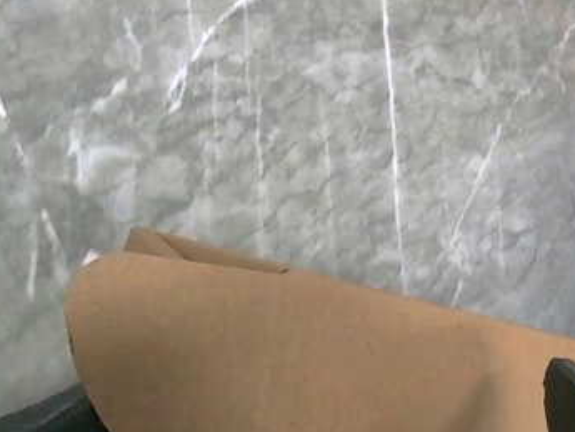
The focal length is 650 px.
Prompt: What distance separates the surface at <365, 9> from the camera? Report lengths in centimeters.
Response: Roughly 33.6 centimeters.

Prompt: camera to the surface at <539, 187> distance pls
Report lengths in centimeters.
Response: Around 37.8 centimeters.

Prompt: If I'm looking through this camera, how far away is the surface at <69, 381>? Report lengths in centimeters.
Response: The camera is 21.3 centimeters from the surface at <69, 381>.

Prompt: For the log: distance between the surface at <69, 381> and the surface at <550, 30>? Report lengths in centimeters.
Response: Close to 37.3 centimeters.

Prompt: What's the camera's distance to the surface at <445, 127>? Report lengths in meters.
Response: Looks like 0.345 meters.

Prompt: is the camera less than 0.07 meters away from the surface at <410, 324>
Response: no

